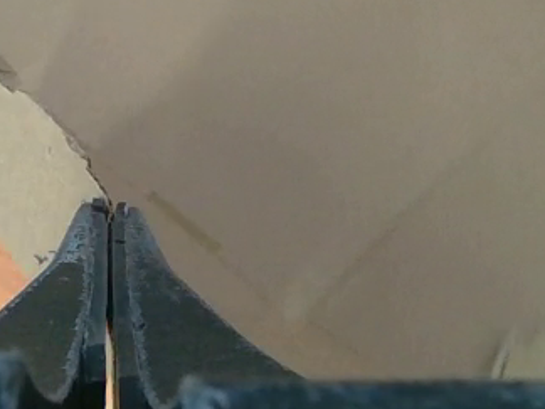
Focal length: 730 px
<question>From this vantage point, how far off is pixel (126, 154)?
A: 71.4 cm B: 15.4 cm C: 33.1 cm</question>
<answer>C</answer>
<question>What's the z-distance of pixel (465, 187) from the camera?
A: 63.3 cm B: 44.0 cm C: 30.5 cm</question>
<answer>C</answer>
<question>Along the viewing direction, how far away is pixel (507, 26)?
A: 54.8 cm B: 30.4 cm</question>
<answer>B</answer>
